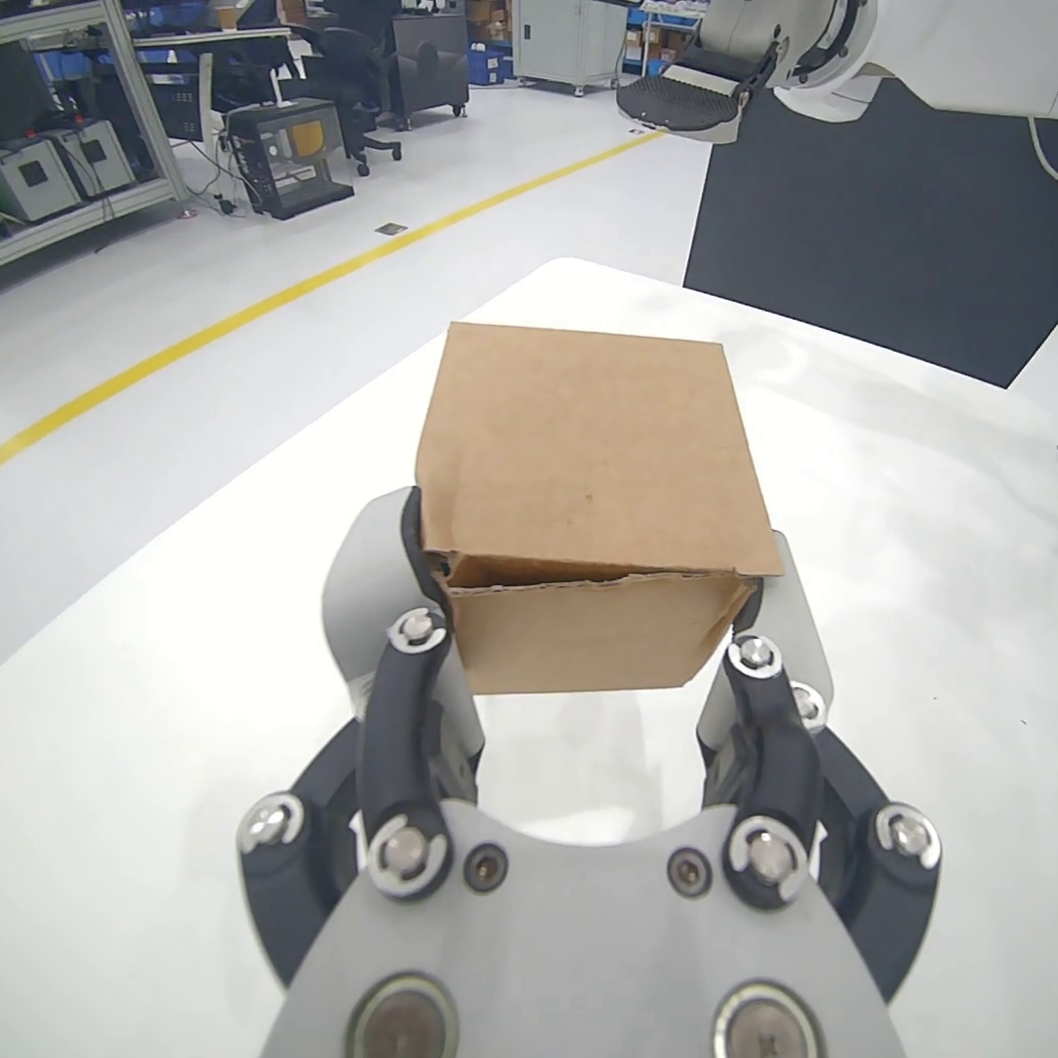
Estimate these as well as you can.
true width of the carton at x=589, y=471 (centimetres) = 7.7
